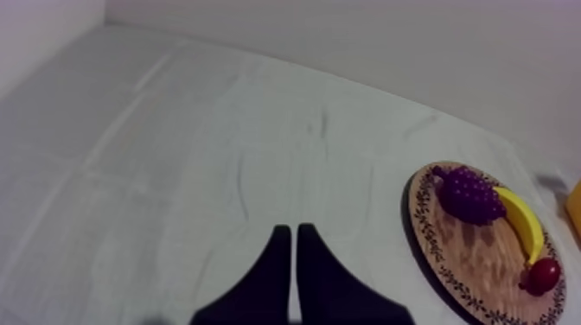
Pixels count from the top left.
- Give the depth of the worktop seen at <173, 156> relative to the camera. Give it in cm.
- 38.8cm
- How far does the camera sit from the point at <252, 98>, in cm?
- 52.1cm
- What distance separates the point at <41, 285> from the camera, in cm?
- 22.7cm
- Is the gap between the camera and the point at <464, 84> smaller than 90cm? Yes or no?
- yes
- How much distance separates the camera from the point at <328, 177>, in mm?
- 433mm
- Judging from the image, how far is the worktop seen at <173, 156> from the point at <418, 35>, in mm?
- 519mm
